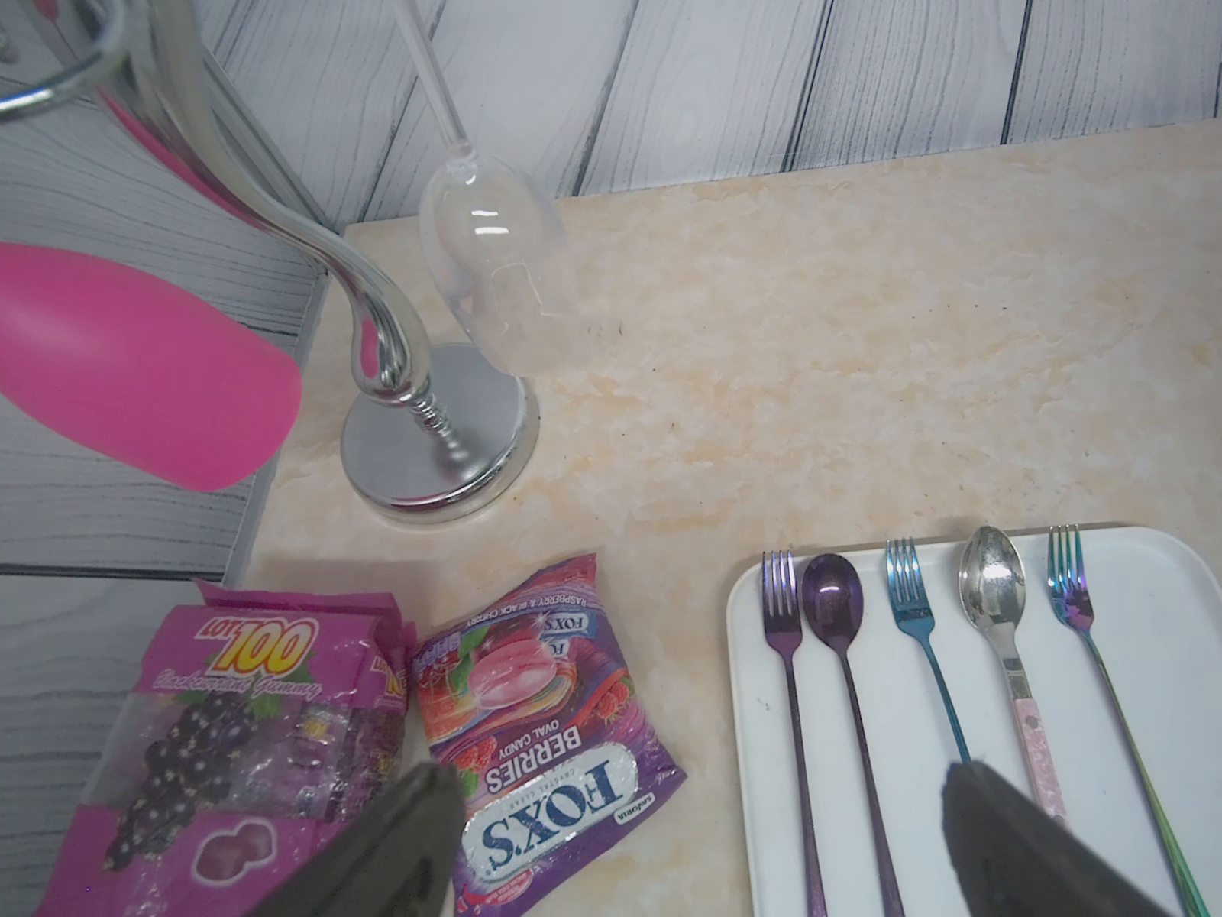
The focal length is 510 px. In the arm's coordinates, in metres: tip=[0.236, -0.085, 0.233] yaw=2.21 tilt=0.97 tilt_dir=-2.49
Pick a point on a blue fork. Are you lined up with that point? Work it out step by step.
Blue fork: pixel (903, 565)
Where the gripper would land if it went straight down: (692, 781)
Offset right in the picture ~ 0.136 m
Offset up in the picture ~ 0.113 m
Picture right, in the arm's axes = (cos(yaw), sin(yaw)) = (cos(2.21), sin(2.21)) = (-0.597, 0.803)
Picture up, in the arm's axes = (-sin(yaw), cos(yaw)) = (-0.803, -0.597)
Move = offset right * picture right + offset up * picture up = 0.136 * (-0.597, 0.803) + 0.113 * (-0.803, -0.597) = (-0.172, 0.042) m
Target = tip + move = (0.236, -0.085) + (-0.172, 0.042) = (0.064, -0.043) m
Length of the move = sqrt((-0.172)**2 + 0.042**2) = 0.177 m
Lined up (within 0.02 m)? 0.177 >= 0.02, so no
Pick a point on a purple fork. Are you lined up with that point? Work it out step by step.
Purple fork: pixel (780, 584)
Where the gripper would land if it went straight down: (692, 781)
Offset right in the picture ~ 0.058 m
Offset up in the picture ~ 0.101 m
Picture right, in the arm's axes = (cos(yaw), sin(yaw)) = (cos(2.21), sin(2.21)) = (-0.597, 0.803)
Picture up, in the arm's axes = (-sin(yaw), cos(yaw)) = (-0.803, -0.597)
Move = offset right * picture right + offset up * picture up = 0.058 * (-0.597, 0.803) + 0.101 * (-0.803, -0.597) = (-0.116, -0.014) m
Target = tip + move = (0.236, -0.085) + (-0.116, -0.014) = (0.120, -0.099) m
Length of the move = sqrt((-0.116)**2 + (-0.014)**2) = 0.117 m
Lined up (within 0.02 m)? 0.117 >= 0.02, so no
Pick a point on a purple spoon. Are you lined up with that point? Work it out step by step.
Purple spoon: pixel (831, 581)
Where the gripper would land if it went straight down: (692, 781)
Offset right in the picture ~ 0.088 m
Offset up in the picture ~ 0.102 m
Picture right, in the arm's axes = (cos(yaw), sin(yaw)) = (cos(2.21), sin(2.21)) = (-0.597, 0.803)
Picture up, in the arm's axes = (-sin(yaw), cos(yaw)) = (-0.803, -0.597)
Move = offset right * picture right + offset up * picture up = 0.088 * (-0.597, 0.803) + 0.102 * (-0.803, -0.597) = (-0.134, 0.010) m
Target = tip + move = (0.236, -0.085) + (-0.134, 0.010) = (0.102, -0.075) m
Length of the move = sqrt((-0.134)**2 + 0.010**2) = 0.134 m
Lined up (within 0.02 m)? 0.134 >= 0.02, so no
